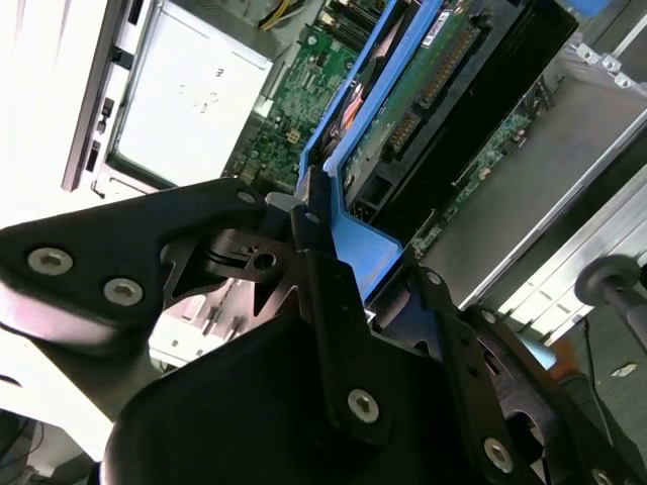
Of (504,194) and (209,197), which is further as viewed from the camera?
(504,194)

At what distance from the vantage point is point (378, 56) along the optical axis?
19.5cm

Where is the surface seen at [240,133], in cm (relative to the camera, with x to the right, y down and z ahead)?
(-5.9, -7.6, 29.0)

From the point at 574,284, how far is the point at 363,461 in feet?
1.922

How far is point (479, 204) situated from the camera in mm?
435

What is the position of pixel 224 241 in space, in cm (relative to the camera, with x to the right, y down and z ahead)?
(-2.5, 0.1, 10.5)

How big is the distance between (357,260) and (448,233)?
0.359 meters

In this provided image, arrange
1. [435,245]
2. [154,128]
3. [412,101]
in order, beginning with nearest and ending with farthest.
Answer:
1. [412,101]
2. [154,128]
3. [435,245]

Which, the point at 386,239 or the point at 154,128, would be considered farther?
the point at 154,128

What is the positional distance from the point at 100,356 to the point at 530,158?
41.3cm

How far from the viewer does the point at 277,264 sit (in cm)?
11.2

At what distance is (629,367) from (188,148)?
7.266ft

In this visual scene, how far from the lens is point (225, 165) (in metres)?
0.302

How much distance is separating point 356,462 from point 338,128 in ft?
0.558

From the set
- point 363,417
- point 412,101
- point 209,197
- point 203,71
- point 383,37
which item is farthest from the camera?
point 203,71

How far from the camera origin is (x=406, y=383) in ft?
0.272

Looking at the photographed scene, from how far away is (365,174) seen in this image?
0.142 m

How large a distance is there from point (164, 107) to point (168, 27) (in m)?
0.052

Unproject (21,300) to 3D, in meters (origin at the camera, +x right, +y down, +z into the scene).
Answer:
(-0.047, 0.010, 0.061)

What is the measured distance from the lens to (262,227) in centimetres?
11.1

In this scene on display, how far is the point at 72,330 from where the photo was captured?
0.212 feet

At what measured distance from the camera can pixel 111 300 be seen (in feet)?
0.220
